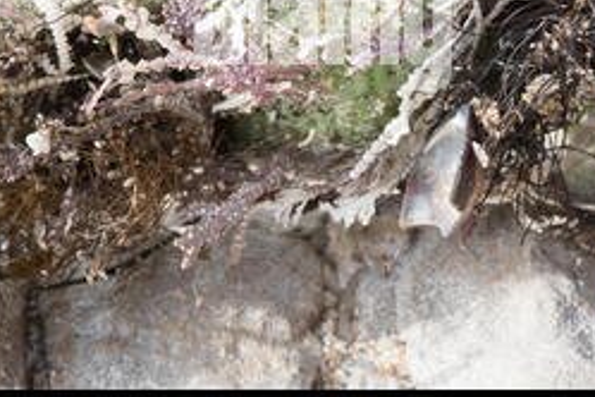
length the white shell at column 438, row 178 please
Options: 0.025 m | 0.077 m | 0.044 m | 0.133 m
0.025 m
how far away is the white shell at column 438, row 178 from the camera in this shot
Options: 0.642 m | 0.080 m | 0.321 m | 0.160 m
0.321 m
